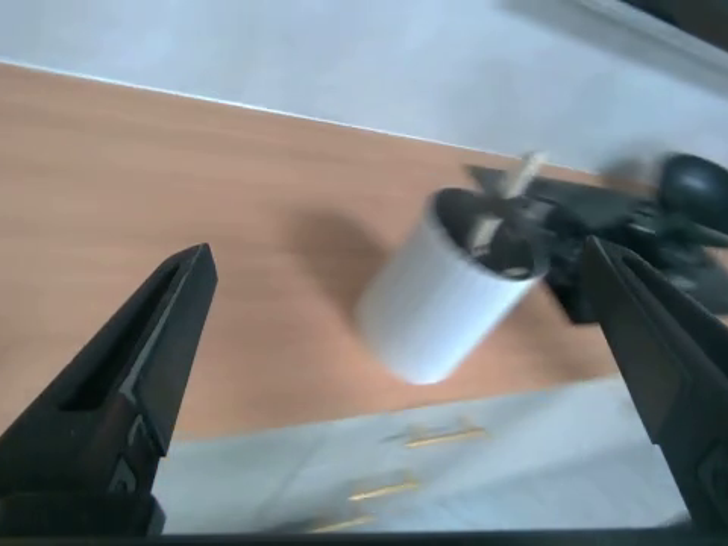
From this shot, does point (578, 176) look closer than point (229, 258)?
No

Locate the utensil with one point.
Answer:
(522, 173)

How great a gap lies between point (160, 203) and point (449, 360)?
1.310 feet

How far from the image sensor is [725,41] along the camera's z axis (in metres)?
0.873

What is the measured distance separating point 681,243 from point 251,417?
3.253ft

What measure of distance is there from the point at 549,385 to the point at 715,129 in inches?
42.56

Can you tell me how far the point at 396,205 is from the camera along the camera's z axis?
2.748 feet

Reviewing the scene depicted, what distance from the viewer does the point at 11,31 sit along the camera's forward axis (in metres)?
0.656

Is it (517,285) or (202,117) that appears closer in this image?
(517,285)

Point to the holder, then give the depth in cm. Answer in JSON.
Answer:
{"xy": [440, 310], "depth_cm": 52.4}

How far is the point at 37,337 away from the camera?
17.28 inches

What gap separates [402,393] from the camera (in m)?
0.588

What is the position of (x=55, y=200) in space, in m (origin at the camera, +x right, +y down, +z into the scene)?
(-0.341, -0.079, 0.539)

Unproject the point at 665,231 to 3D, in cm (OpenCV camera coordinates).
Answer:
(63.6, -8.8, 103.2)

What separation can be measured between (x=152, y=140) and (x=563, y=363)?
0.695 m

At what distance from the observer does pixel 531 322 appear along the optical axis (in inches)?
31.67

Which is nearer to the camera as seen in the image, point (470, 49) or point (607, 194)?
point (470, 49)

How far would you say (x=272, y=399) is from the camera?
50.4 centimetres

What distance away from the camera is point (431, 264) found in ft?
1.685
